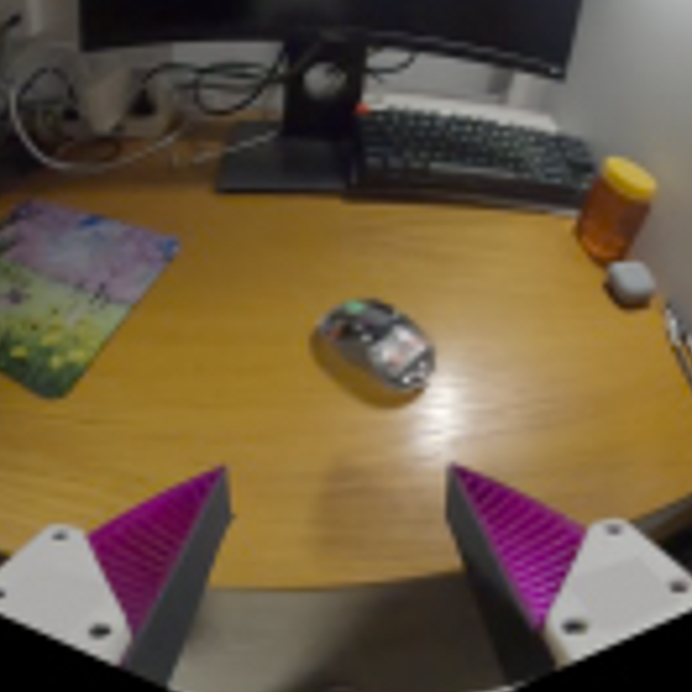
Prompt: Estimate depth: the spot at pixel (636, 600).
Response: 0.07 m

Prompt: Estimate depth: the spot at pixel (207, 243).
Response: 0.44 m

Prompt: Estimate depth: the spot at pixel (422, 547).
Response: 0.28 m

